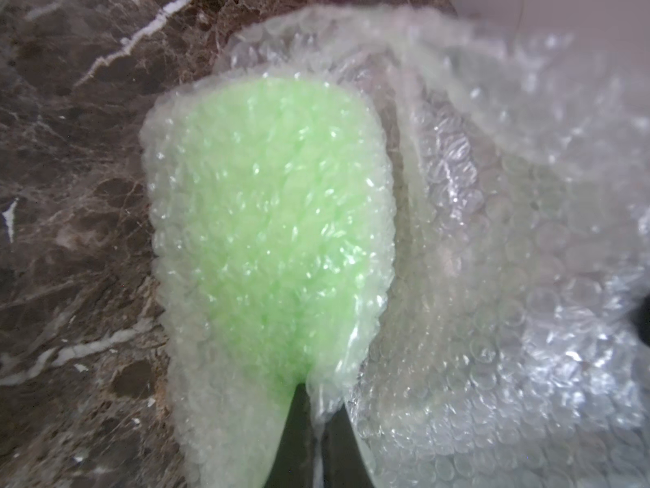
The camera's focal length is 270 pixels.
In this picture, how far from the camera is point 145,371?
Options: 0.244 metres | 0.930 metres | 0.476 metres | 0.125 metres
0.125 metres
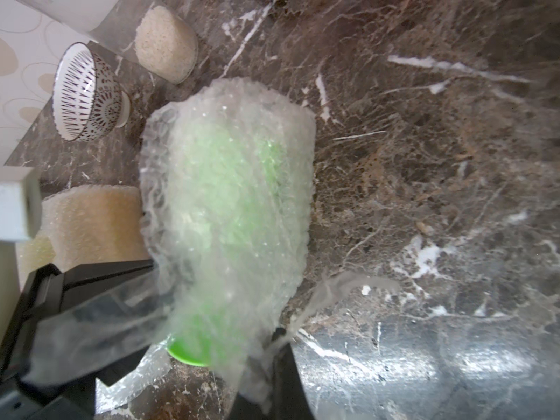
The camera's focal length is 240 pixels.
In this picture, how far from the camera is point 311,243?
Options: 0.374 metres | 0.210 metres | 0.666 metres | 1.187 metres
0.210 metres
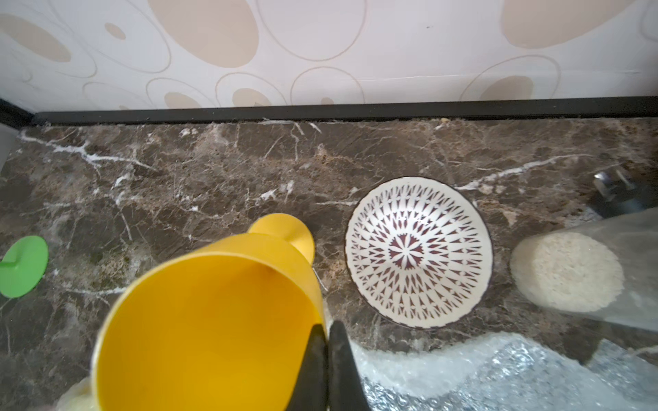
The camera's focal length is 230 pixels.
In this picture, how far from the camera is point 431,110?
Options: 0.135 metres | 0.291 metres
0.291 metres
